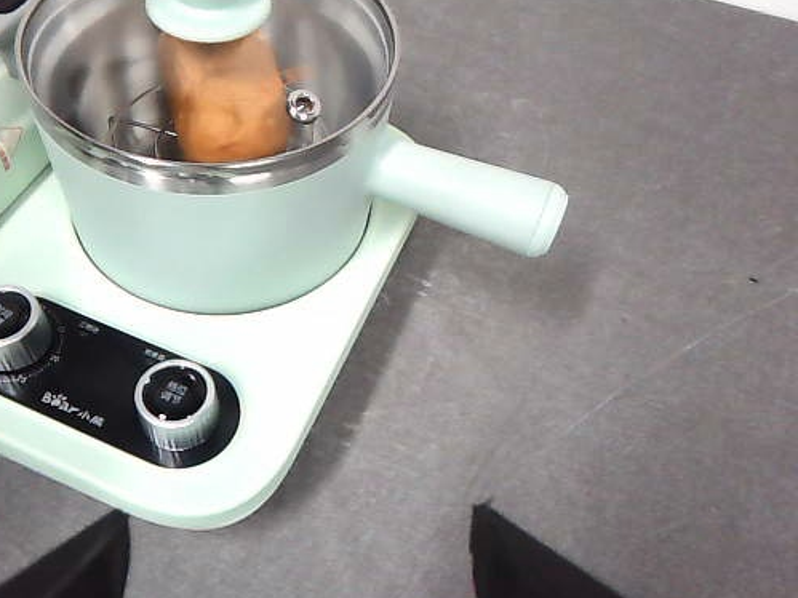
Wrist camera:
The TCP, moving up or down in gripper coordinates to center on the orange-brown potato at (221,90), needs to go 68 mm up.
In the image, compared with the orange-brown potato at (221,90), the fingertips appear lower.
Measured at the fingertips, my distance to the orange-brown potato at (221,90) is 230 mm.
